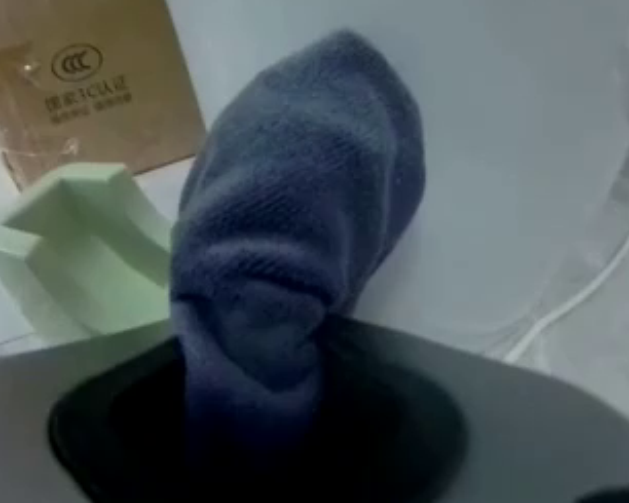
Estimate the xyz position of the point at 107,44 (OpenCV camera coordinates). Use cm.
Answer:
(-24.5, -23.8, 26.2)

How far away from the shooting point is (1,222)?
13.1cm

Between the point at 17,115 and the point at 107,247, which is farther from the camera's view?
the point at 17,115

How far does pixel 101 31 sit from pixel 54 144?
0.523 ft

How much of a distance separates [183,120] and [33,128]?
203mm

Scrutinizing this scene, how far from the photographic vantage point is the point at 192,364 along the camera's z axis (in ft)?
0.255

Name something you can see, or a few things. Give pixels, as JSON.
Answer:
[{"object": "blue cloth", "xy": [294, 200]}]

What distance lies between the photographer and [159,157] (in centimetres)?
39.2

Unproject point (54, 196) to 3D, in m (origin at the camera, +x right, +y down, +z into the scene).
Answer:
(-0.177, -0.028, 0.167)

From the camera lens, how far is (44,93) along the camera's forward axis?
25.2cm

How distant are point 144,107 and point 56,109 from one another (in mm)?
116

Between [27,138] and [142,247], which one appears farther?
[27,138]

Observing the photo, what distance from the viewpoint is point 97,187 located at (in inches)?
6.69

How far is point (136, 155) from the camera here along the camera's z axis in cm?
37.0

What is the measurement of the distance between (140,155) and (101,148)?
0.182 ft

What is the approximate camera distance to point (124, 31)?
0.264 m

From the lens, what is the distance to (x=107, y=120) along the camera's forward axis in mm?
318
